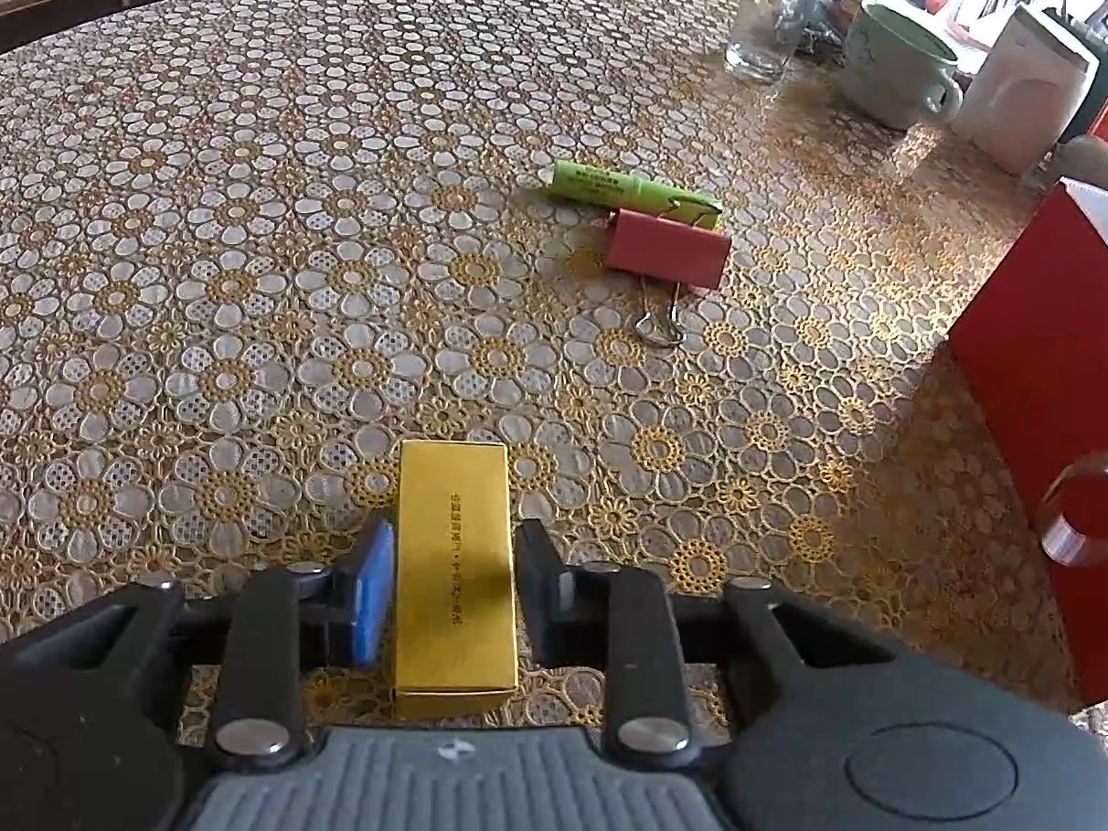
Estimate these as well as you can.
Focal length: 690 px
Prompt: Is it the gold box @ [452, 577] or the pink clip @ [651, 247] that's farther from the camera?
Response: the pink clip

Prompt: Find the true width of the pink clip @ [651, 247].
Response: about 2.5 cm

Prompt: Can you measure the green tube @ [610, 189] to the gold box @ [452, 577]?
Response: about 20.3 cm

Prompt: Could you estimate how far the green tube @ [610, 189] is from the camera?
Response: about 29.8 cm

